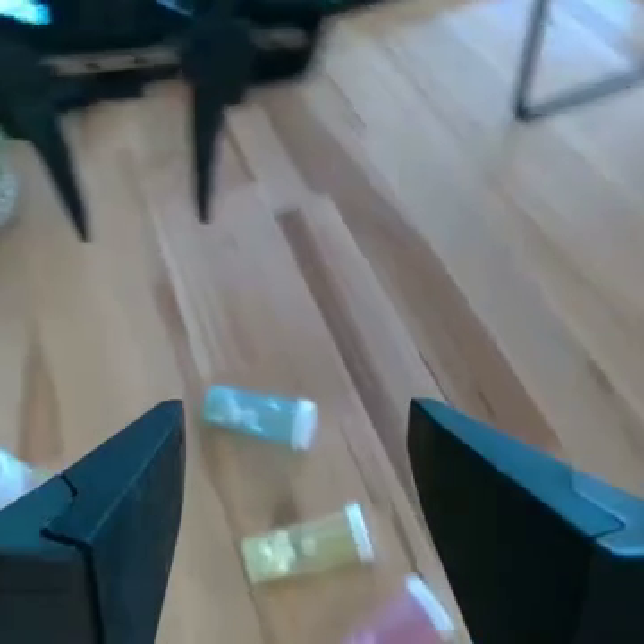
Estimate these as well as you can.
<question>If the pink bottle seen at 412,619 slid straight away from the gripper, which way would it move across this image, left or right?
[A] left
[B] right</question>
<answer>[B] right</answer>
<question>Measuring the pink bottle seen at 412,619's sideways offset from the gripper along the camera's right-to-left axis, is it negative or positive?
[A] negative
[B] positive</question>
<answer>[A] negative</answer>
